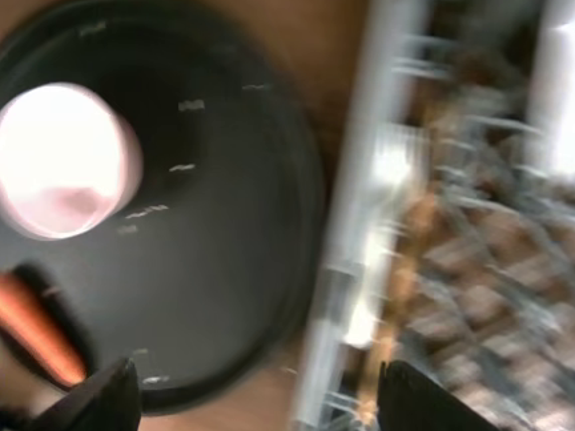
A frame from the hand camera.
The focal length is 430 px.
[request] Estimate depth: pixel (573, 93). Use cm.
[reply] From where the picture was taken, pixel (573, 93) is about 29.1 cm away.
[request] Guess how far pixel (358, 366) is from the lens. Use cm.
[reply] From where the picture was taken, pixel (358, 366) is about 33.9 cm away.
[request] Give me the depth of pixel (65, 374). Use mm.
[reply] Measured from the camera, pixel (65, 374) is 382 mm away.
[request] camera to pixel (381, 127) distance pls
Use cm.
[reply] The distance from the camera to pixel (381, 127) is 24.8 cm.
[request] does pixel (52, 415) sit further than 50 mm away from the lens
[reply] yes
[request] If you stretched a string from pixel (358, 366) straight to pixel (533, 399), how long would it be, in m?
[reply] The vector from pixel (358, 366) to pixel (533, 399) has a length of 0.125 m.
